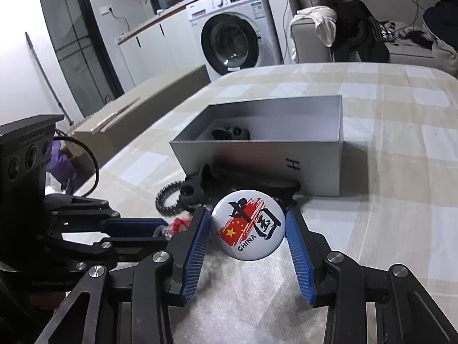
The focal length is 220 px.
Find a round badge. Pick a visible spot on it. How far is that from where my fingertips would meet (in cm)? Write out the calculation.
Where the fingertips would meet: at (251, 217), depth: about 12.9 cm
Round badge: at (247, 224), depth: about 11.8 cm
Forward = object depth - fingertip depth = 11.8 - 12.9 = -1.1 cm
Right of the fingertips: about -0.2 cm
Down from the fingertips: about 0.1 cm
Total distance = sqrt(forward^2 + right^2 + down^2) = sqrt((-1.1)^2 + (-0.2)^2 + 0.1^2) = 1.1 cm
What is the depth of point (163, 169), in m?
0.328
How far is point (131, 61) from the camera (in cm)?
202.8
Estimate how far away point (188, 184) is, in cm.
23.0
